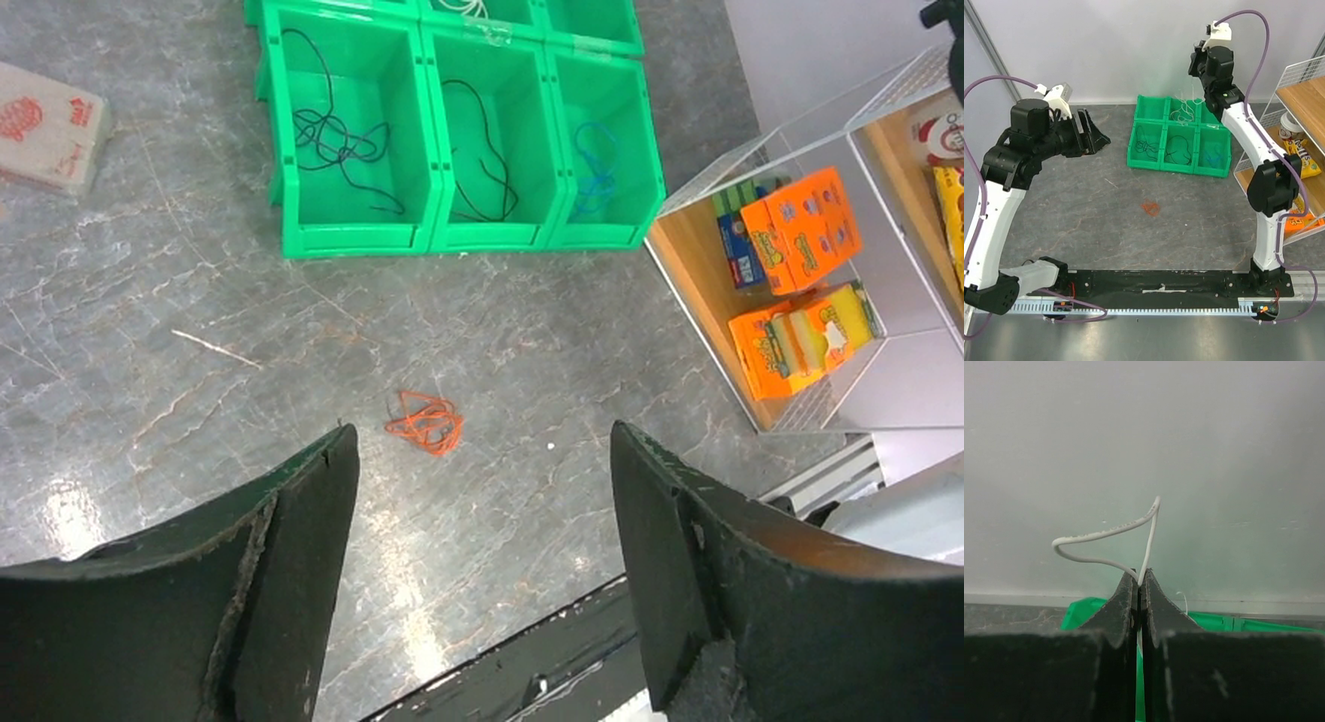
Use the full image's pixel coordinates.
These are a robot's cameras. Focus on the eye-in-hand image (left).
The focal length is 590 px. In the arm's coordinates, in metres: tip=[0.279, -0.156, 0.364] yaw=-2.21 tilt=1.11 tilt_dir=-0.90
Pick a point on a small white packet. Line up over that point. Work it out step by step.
Small white packet: pixel (49, 105)
Where the gripper would land: (282, 461)
Gap right in the picture ≈ -0.168 m
Gap up in the picture ≈ 0.234 m
Picture right, in the arm's axes = (cos(yaw), sin(yaw)) = (cos(-2.21), sin(-2.21)) = (-0.597, -0.803)
Picture up, in the arm's axes = (-sin(yaw), cos(yaw)) = (0.803, -0.597)
Move = gap right × picture right + gap up × picture up = -0.168 × (-0.597, -0.803) + 0.234 × (0.803, -0.597) = (0.288, -0.005) m
Target = tip + move = (0.279, -0.156) + (0.288, -0.005) = (0.567, -0.161) m
Length of the move = √(0.288² + (-0.005)²) = 0.288 m
Lined up before the move (within 0.02 m)? 0.288 ≥ 0.02, so no
